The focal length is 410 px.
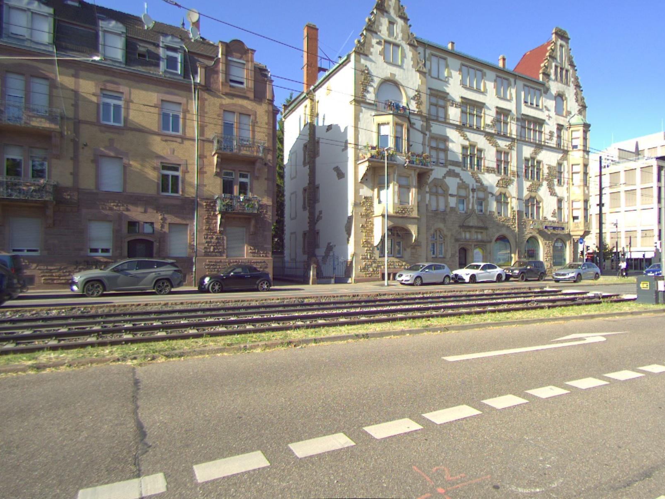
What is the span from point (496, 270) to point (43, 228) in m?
28.5

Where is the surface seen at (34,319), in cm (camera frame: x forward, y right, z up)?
(1098, -755, -172)

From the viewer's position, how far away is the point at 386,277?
30.0 m

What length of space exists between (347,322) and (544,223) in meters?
36.9

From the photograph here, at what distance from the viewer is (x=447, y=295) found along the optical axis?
1543 cm

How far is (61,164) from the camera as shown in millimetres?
21924

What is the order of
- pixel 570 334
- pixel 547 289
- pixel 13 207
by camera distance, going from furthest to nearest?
pixel 13 207
pixel 547 289
pixel 570 334

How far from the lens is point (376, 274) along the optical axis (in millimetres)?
29992

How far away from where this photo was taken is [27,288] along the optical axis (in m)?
13.3

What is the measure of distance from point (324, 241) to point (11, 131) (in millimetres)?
19902

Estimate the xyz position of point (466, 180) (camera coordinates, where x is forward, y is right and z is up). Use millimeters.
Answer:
(34782, 11704, 5753)

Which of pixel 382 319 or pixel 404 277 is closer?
pixel 382 319

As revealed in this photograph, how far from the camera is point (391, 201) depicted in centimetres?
2961

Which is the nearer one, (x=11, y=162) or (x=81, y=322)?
(x=81, y=322)

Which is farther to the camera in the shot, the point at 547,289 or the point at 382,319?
the point at 547,289

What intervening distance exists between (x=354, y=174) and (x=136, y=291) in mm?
16094

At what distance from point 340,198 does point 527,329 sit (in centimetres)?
2390

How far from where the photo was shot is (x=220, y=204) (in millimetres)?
24602

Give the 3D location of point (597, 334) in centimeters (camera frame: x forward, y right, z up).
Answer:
(732, 496, -152)

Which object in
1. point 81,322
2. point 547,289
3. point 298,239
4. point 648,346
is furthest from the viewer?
point 298,239

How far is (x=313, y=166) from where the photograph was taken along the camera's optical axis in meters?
35.4

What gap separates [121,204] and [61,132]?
168 inches

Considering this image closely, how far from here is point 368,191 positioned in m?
29.9
